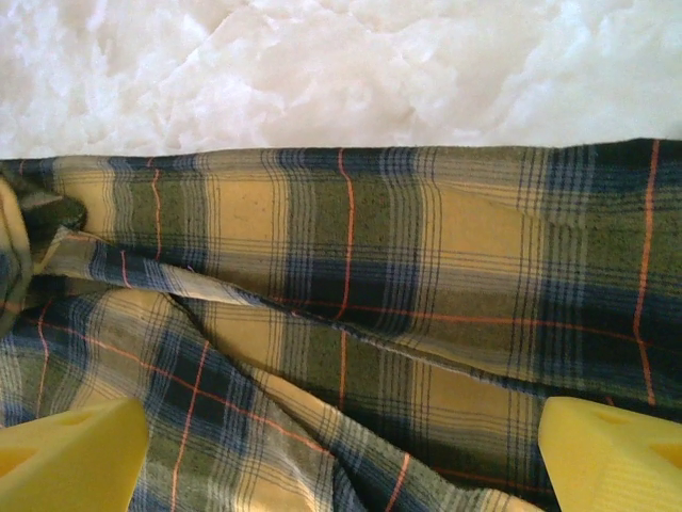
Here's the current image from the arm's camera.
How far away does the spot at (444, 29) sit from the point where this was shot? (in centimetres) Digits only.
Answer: 21.0
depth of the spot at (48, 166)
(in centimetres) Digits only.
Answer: 30.4
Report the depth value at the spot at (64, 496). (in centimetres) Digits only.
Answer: 6.7
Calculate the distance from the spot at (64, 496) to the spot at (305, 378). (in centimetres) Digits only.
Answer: 17.2
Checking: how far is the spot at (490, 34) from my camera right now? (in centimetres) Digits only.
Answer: 20.2
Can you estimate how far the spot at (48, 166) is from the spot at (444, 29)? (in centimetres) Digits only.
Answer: 28.7
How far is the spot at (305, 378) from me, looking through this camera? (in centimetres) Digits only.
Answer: 23.5
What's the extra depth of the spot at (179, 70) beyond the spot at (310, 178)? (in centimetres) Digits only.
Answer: 4.5
